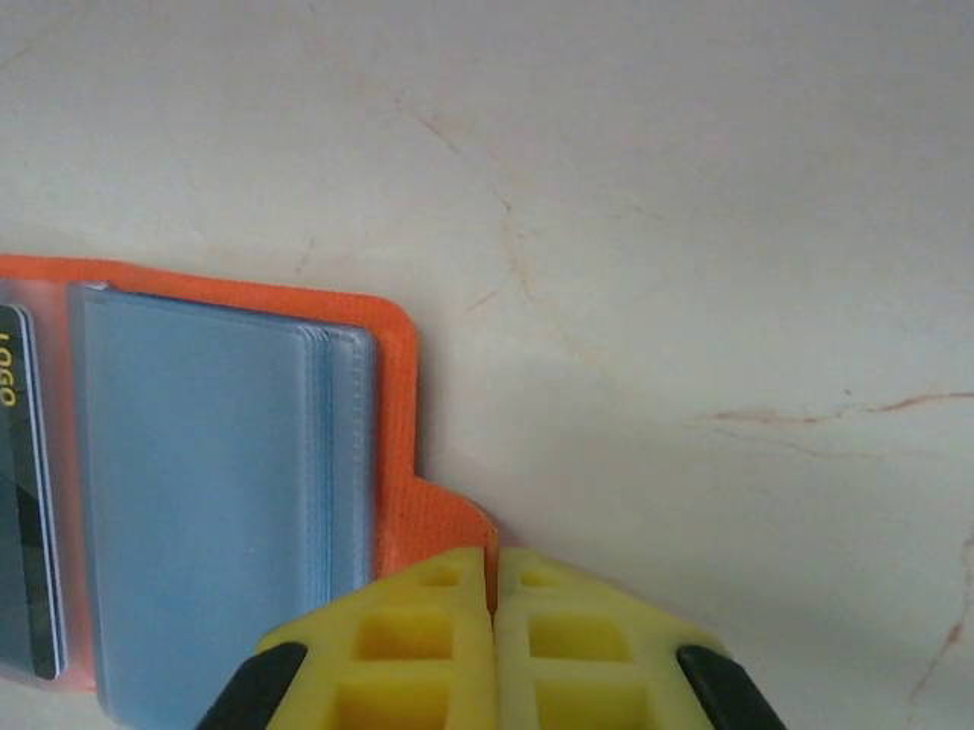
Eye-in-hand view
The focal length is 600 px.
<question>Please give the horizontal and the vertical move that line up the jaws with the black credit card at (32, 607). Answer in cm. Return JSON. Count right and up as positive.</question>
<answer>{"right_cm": -9.9, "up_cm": -3.2}</answer>
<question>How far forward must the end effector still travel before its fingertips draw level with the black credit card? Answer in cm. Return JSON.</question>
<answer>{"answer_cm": 2.1}</answer>
